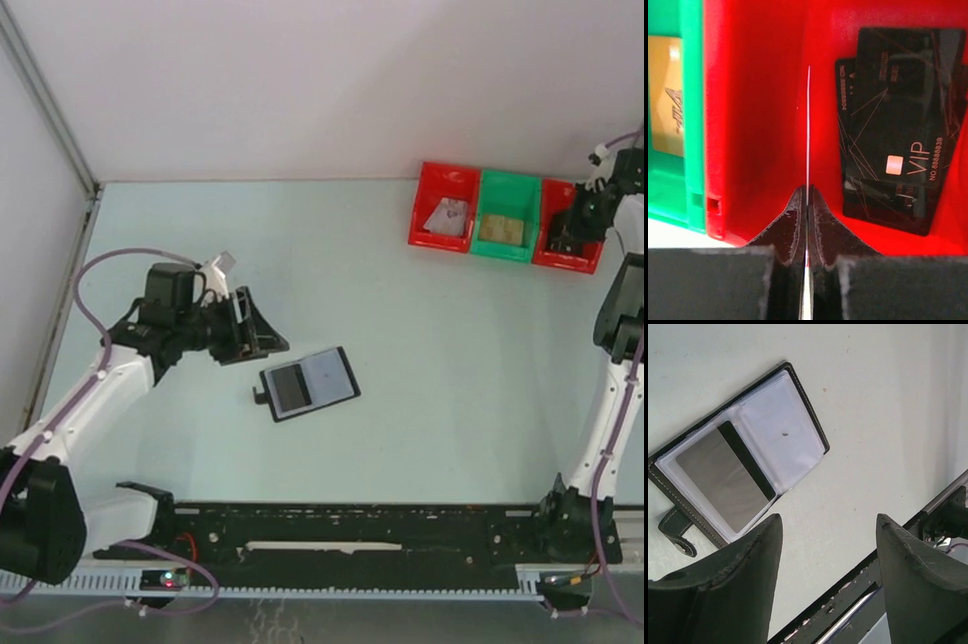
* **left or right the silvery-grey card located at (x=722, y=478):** left
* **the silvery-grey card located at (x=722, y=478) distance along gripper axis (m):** 0.08
